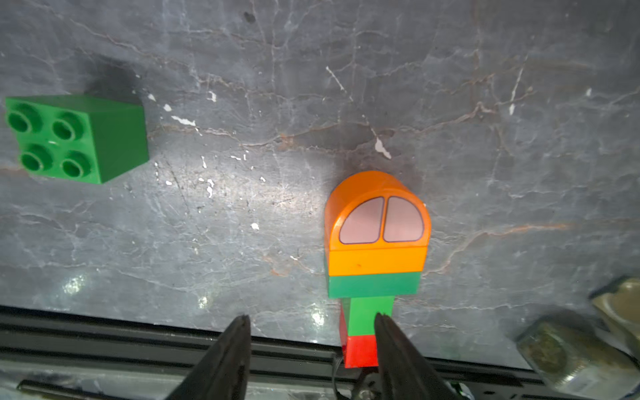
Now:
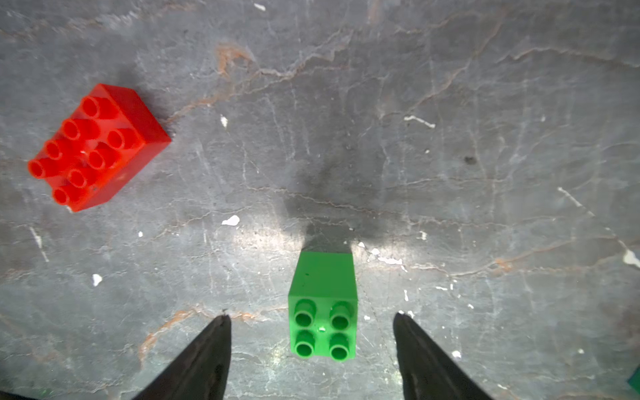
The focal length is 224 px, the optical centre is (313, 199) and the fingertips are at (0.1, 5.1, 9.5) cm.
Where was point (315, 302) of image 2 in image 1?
[40, 111]
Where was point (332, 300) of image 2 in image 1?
[60, 110]
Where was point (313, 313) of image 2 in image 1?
[31, 118]
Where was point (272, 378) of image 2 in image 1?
[77, 245]
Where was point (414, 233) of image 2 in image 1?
[203, 93]
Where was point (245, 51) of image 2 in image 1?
out of view
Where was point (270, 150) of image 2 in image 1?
out of view
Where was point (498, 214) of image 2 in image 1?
[279, 85]
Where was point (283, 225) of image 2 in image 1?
[55, 56]
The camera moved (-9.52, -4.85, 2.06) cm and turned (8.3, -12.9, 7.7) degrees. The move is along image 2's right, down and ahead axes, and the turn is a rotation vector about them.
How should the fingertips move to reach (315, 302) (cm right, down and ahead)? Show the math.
Same point in image 1: (40, 111)
Lens distortion: small
Without the rotation = (40, 111) rotated by (-8.3, 12.9, -7.7) degrees = (140, 186)
Shift in x = 140 − 315 = -175 px
Pixels from centre = 140 − 313 = -173 px
Depth = (focal length × move right − pixels from centre × move ahead) / shift = (224 × (-9.52) − (-173) × 2.06) / (-175) = (-2132.48 − (-356.38)) / (-175) = -1776.1 / (-175) = 10.1 cm
Right of the camera ≈ 0.1 cm
Down from the camera ≈ 4.3 cm
Offset = (right, down, depth) − fingertips = (0.1, 4.3, 10.1) − (0.1, 5.1, 9.5) = (0.0, -0.8, 0.6) cm
Between the fingers? maybe
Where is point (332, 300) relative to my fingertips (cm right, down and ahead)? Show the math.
Same point in image 1: (60, 110)
Lens distortion: small
Without the rotation = (60, 110) rotated by (-8.3, 12.9, -7.7) degrees = (153, 182)
Shift in x = 153 − 332 = -179 px
Pixels from centre = 153 − 313 = -160 px
Depth = (focal length × move right − pixels from centre × move ahead) / shift = (224 × (-9.52) − (-160) × 2.06) / (-179) = (-2132.48 − (-329.6)) / (-179) = -1802.88 / (-179) = 10.1 cm
Right of the camera ≈ 0.9 cm
Down from the camera ≈ 4.2 cm
Offset = (right, down, depth) − fingertips = (0.9, 4.2, 10.1) − (0.1, 5.1, 9.5) = (0.8, -0.9, 0.6) cm
Between the fingers? maybe
